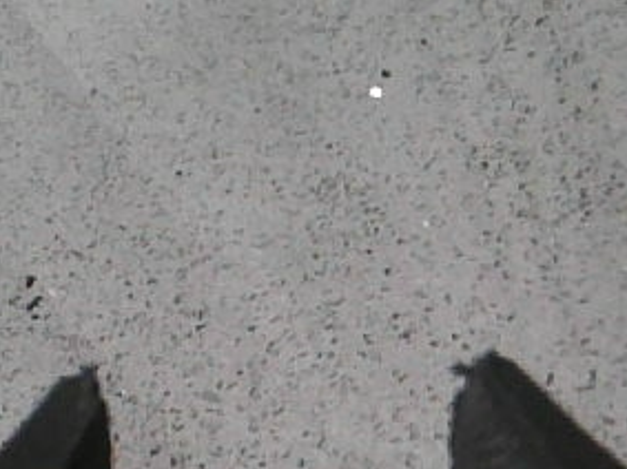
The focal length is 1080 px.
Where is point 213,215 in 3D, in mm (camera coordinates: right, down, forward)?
(-31, -6, 336)

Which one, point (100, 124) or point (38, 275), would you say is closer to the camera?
point (38, 275)

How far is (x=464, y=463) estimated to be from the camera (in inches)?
4.32

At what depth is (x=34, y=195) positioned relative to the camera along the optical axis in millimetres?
382

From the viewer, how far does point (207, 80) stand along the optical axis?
0.385 m

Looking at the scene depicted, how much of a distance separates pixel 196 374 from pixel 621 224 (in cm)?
11.8

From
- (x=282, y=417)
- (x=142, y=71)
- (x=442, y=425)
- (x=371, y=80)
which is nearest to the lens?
(x=442, y=425)

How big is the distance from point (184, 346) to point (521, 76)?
0.125 metres

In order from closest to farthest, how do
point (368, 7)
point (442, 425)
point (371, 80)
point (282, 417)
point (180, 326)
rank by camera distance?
point (442, 425) < point (282, 417) < point (180, 326) < point (371, 80) < point (368, 7)

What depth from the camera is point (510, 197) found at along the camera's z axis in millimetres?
291

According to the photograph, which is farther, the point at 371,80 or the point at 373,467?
the point at 371,80

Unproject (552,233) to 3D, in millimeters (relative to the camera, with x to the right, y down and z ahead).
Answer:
(61, 0, 278)

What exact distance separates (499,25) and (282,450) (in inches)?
5.97

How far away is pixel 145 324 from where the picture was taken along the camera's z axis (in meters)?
0.317

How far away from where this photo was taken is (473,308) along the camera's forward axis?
0.897 feet

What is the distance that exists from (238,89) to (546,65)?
0.109m

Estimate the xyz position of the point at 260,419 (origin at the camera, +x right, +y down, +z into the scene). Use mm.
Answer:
(-14, 46, 278)

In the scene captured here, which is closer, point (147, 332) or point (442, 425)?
point (442, 425)

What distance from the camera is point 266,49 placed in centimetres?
38.2

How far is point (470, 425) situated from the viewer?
0.106 m

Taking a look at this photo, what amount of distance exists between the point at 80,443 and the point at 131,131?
0.295 metres

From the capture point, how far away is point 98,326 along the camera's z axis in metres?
0.325

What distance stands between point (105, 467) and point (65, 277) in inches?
9.77
